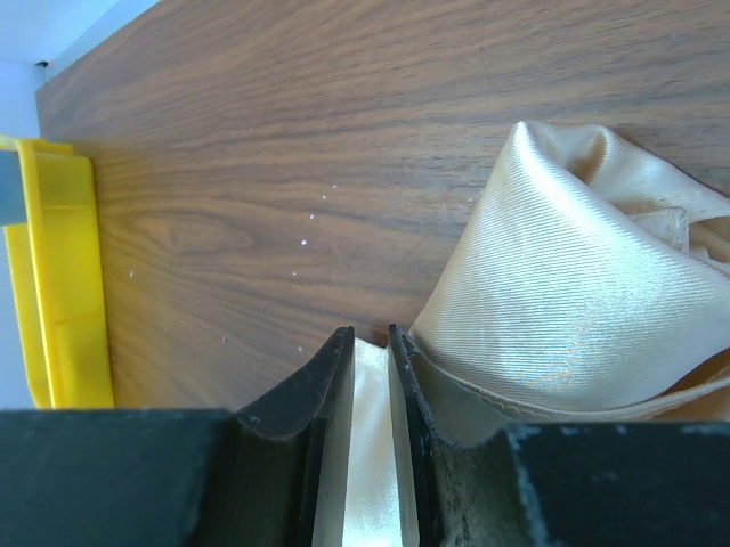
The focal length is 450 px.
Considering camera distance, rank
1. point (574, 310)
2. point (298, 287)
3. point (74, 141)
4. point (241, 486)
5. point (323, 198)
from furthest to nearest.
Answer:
point (74, 141) > point (298, 287) > point (323, 198) > point (574, 310) > point (241, 486)

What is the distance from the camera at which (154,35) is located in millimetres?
309

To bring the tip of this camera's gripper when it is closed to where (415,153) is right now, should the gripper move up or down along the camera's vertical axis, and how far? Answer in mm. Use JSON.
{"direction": "up", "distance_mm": 63}

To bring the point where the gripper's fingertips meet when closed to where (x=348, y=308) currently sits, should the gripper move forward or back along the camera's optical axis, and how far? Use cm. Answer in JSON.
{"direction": "forward", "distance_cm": 4.6}

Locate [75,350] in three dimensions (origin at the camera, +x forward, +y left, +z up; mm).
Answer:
(491, 330, -77)

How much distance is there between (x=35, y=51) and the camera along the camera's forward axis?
59.4 cm

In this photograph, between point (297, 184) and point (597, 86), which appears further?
point (297, 184)

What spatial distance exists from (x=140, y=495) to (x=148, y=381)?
45.1 cm

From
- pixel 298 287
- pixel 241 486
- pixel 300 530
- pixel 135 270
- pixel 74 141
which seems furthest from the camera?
pixel 74 141

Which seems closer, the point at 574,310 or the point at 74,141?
the point at 574,310

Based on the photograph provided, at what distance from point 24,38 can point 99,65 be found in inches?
9.75

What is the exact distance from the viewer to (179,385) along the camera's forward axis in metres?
0.366

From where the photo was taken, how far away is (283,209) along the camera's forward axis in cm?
22.2

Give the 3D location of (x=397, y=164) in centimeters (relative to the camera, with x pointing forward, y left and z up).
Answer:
(16.4, -0.9, 4.2)

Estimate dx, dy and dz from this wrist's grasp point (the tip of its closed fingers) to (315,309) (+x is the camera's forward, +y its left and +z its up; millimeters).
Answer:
(65, 27, 4)

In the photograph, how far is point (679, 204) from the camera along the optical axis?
3.89 inches

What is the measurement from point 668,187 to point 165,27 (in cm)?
31.7

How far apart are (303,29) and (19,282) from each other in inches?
25.63

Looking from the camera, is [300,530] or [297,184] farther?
[297,184]

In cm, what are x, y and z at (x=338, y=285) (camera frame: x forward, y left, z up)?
(19.9, 1.6, -0.2)

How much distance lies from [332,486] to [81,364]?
53.8 cm

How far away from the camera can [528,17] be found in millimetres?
122

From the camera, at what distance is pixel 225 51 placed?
0.243 meters

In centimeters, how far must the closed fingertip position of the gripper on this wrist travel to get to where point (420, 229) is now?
4.2

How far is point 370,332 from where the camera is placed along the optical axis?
0.188 metres

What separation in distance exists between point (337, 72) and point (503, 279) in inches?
4.71

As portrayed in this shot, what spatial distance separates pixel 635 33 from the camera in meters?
0.105
